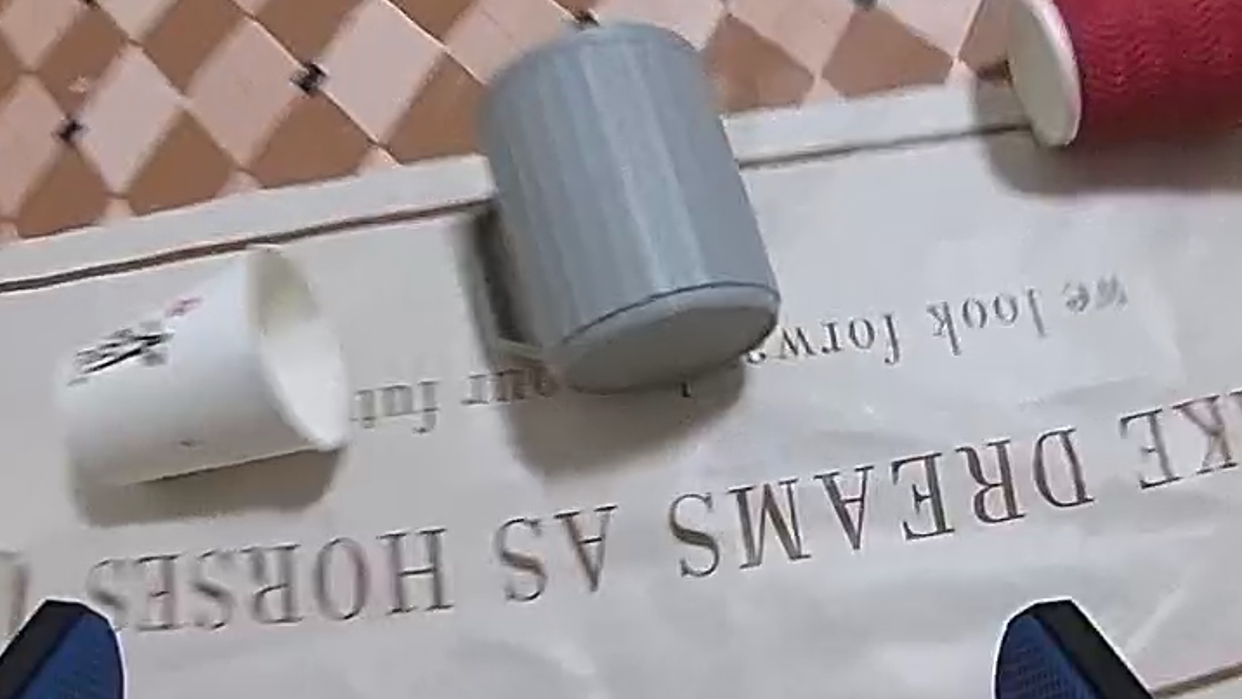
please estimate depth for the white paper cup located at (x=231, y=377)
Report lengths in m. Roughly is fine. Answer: 0.32
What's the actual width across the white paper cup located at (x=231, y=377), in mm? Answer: 58
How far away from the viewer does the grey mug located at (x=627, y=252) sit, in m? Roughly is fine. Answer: 0.30
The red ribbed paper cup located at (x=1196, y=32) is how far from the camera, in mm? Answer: 322
